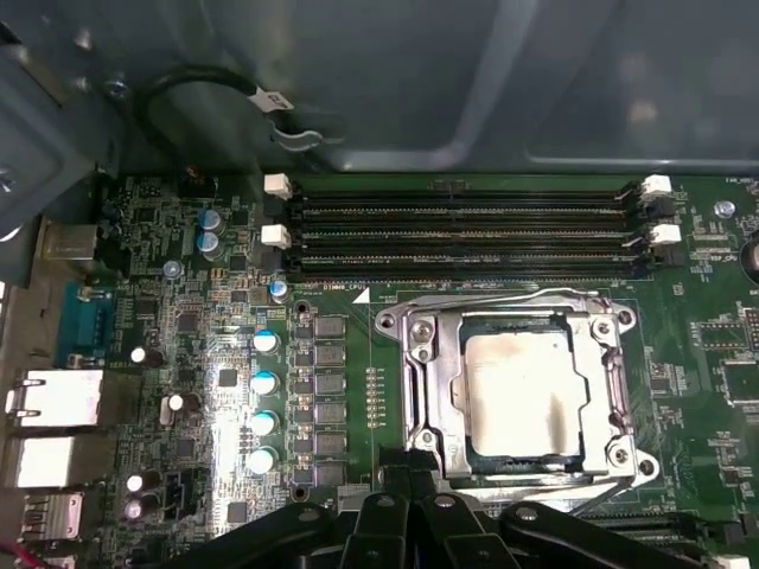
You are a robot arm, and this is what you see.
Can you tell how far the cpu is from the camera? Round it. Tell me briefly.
17 cm or so.
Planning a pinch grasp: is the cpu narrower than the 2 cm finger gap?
no
